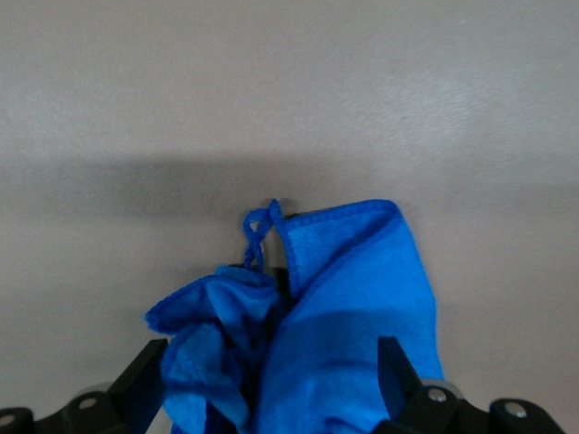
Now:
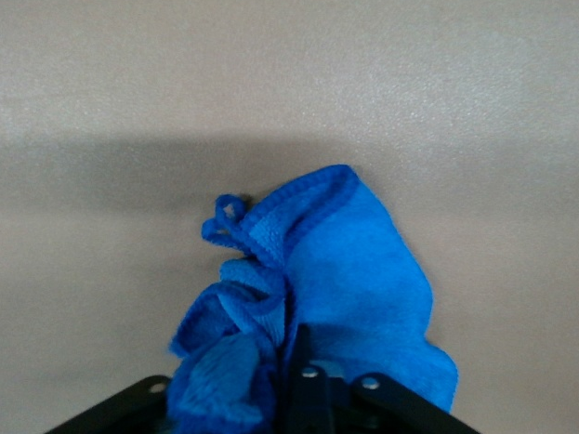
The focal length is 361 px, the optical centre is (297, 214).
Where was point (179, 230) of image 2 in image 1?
[186, 245]
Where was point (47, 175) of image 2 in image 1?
[77, 201]
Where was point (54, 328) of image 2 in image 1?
[80, 330]
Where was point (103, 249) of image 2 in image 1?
[122, 262]
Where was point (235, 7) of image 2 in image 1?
[229, 64]
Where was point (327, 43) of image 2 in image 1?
[305, 90]
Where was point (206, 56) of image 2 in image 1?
[207, 102]
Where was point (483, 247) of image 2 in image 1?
[442, 255]
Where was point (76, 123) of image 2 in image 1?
[101, 158]
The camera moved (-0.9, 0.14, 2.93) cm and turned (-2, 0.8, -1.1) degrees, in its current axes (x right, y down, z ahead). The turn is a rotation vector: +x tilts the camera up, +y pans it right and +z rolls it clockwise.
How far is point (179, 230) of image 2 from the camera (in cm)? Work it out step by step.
Same point in image 1: (186, 245)
Lens distortion: small
Without the rotation = (186, 245) rotated by (2, -0.8, 1.1) degrees = (180, 230)
Parallax in x = 180 - 179 = 1 px, too small to triangulate
Depth ~ 15.3 cm
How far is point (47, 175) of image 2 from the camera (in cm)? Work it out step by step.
Same point in image 1: (77, 201)
Lens distortion: small
Without the rotation = (77, 201) rotated by (2, -0.8, 1.1) degrees = (70, 184)
Parallax in x = 70 - 47 = 23 px
Pixels from centre = 70 - 297 = -227 px
Depth = (focal length * move right - pixels from centre * move ahead) / parallax = (361 * (-0.9) - (-227) * 2.93) / 23 = (-324.9 - (-665.11)) / 23 = 340.21 / 23 = 14.8 cm
